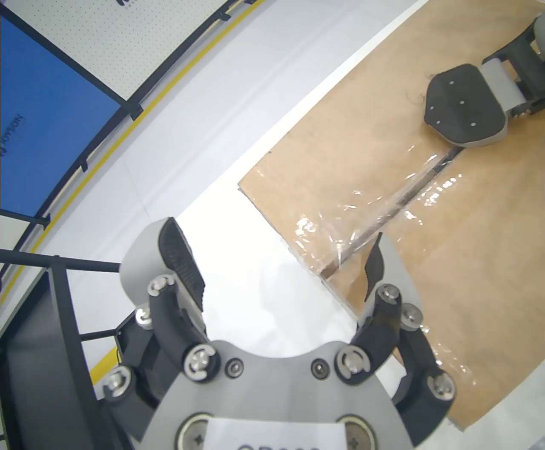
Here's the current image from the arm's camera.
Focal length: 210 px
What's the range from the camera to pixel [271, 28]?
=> 1481 millimetres.
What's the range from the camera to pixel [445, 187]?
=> 129 millimetres.
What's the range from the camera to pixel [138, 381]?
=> 63 millimetres.
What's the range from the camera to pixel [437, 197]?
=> 129 millimetres.
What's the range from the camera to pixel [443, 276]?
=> 119 millimetres.
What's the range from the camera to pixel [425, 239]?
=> 127 millimetres.
